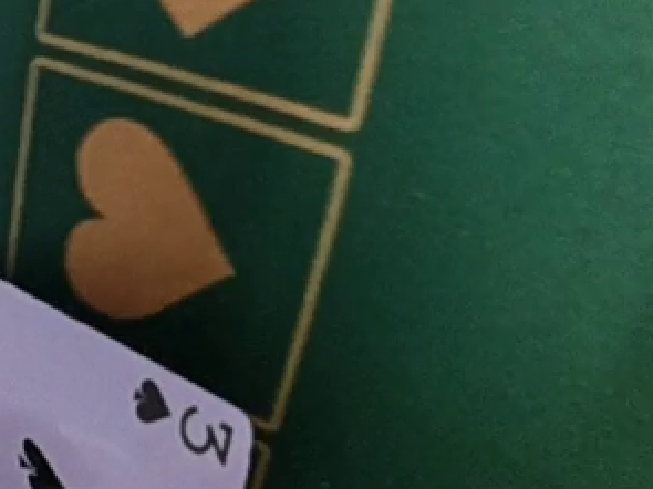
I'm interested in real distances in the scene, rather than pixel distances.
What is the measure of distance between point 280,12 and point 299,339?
44 mm

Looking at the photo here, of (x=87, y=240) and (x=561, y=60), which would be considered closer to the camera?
(x=561, y=60)

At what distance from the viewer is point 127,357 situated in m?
0.108

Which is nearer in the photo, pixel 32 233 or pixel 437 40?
pixel 437 40

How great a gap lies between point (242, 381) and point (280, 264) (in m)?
0.019

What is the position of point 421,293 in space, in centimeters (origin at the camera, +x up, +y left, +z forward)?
(-0.6, -1.2, 9.5)

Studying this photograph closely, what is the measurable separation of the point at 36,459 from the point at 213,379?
0.140ft

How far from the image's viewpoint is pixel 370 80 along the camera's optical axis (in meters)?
0.091

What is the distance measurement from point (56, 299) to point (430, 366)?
0.208 feet

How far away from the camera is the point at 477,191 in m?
0.089

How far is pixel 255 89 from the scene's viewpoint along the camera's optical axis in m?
0.097

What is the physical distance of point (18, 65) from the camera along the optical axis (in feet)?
0.369

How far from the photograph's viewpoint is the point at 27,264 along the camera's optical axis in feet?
0.396

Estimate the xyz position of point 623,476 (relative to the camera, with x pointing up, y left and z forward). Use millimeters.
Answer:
(-29, -38, 89)

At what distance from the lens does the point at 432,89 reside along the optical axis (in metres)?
0.088

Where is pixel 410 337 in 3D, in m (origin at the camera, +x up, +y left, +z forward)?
(-0.012, -0.011, 0.097)

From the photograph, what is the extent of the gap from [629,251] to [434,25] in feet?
0.114

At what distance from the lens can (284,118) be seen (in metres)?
0.097

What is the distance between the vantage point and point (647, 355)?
85 mm

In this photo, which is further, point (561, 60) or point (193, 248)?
point (193, 248)
